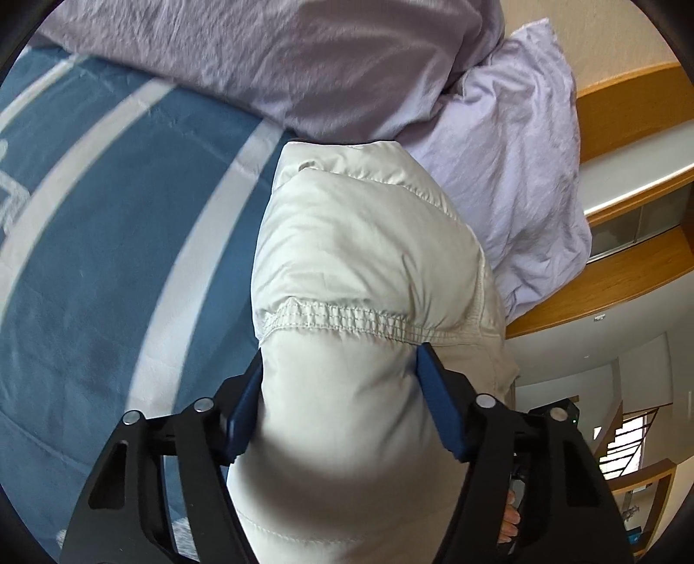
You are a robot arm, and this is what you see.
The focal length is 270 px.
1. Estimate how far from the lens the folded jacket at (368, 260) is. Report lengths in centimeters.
11.3cm
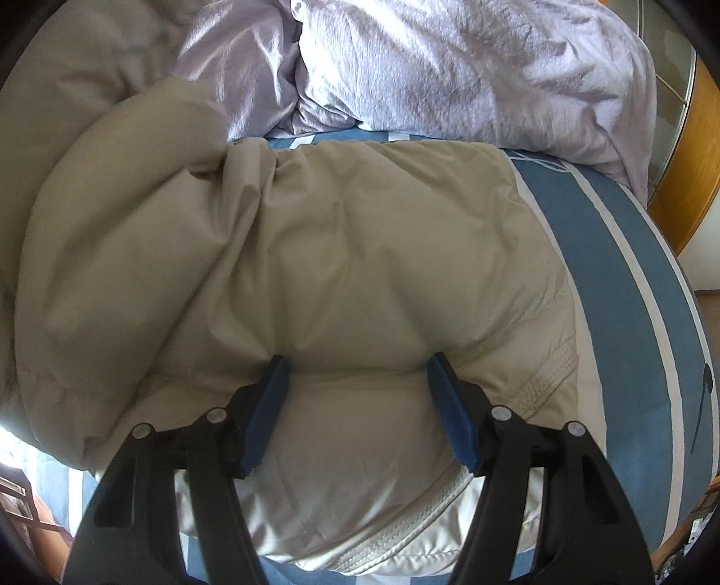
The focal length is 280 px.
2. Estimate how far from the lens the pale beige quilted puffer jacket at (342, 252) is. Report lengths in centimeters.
11.9cm
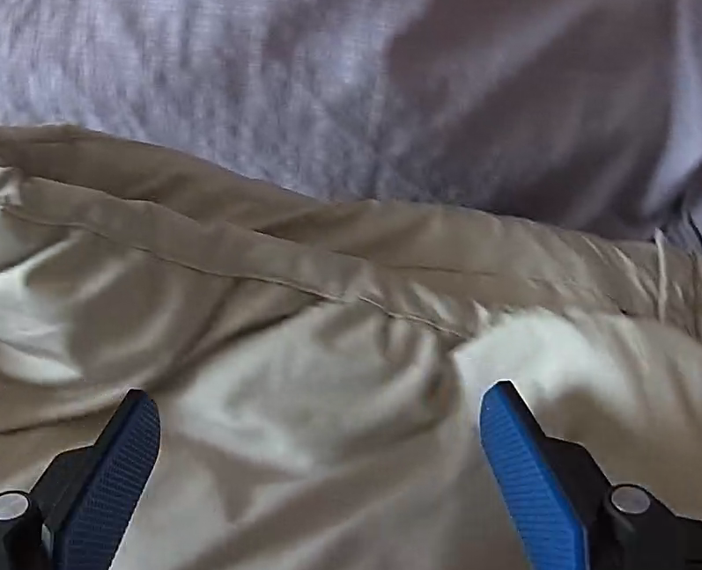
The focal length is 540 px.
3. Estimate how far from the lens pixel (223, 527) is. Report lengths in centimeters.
12.3cm
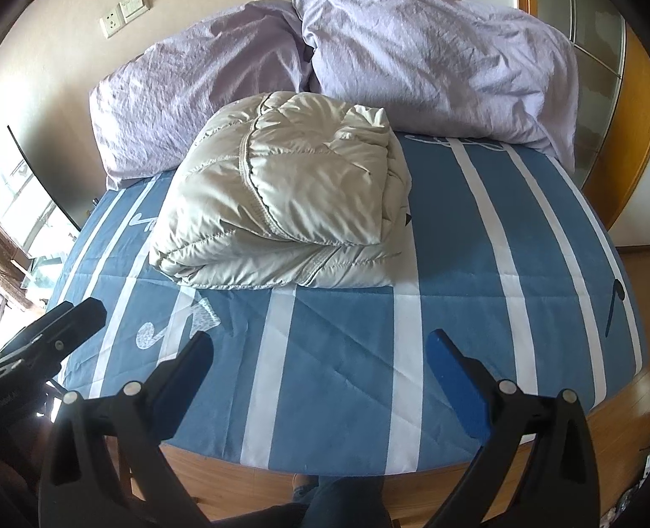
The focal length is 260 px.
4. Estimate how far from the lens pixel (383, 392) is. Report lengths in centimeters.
19.6cm
